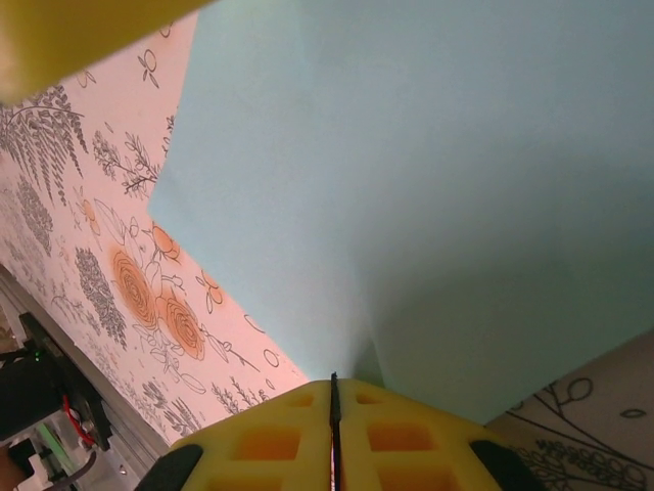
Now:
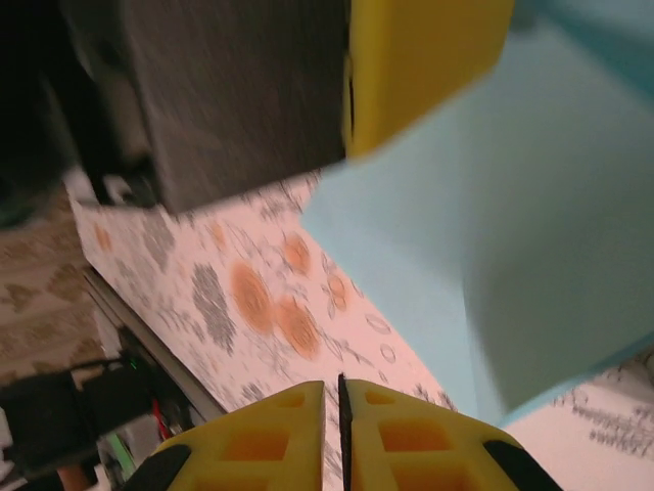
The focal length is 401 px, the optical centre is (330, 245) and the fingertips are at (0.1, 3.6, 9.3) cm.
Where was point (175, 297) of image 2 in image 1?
[65, 284]
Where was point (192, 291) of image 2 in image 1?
[79, 277]
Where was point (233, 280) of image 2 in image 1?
[113, 267]
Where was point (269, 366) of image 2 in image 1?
[161, 364]
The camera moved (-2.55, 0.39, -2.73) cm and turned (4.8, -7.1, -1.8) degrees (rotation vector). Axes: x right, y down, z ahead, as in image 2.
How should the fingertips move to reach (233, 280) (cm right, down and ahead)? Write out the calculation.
Match in image 1: (113, 267)
Lens distortion: small
Corrected for the turn = (113, 267) rotated by (-4.8, 7.1, 1.8) degrees = (171, 293)
Disparity in x = 171 − 233 = -62 px
Pixels from centre = 171 − 330 = -159 px
Depth = (focal length × move right − pixels from centre × move ahead) / disparity = (401 × (-2.55) − (-159) × (-2.73)) / (-62) = (-1022.55 − 434.07) / (-62) = -1456.62 / (-62) = 23.5 cm
Right of the camera = (x − centre x) × depth / focal length = (233 − 330) × 23.5 / 401 = -5.7 cm
Down from the camera = (y − centre y) × depth / focal length = (280 − 245) × 23.5 / 401 = 2.1 cm
Offset = (right, down, depth) − fingertips = (-5.7, 2.1, 23.5) − (0.1, 3.6, 9.3) = (-5.8, -1.5, 14.2) cm
Would the fingertips close on that exact spot? no
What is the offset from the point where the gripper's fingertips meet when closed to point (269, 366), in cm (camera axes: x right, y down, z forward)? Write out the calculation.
Match in image 1: (161, 364)
Lens distortion: small
Corrected for the turn = (161, 364) rotated by (-4.8, 7.1, 1.8) degrees = (209, 391)
Disparity in x = 209 − 269 = -60 px
Pixels from centre = 209 − 330 = -121 px
Depth = (focal length × move right − pixels from centre × move ahead) / disparity = (401 × (-2.55) − (-121) × (-2.73)) / (-60) = (-1022.55 − 330.33) / (-60) = -1352.88 / (-60) = 22.5 cm
Right of the camera = (x − centre x) × depth / focal length = (269 − 330) × 22.5 / 401 = -3.4 cm
Down from the camera = (y − centre y) × depth / focal length = (366 − 245) × 22.5 / 401 = 6.8 cm
Offset = (right, down, depth) − fingertips = (-3.4, 6.8, 22.5) − (0.1, 3.6, 9.3) = (-3.5, 3.2, 13.2) cm
Would the fingertips close on that exact spot? no
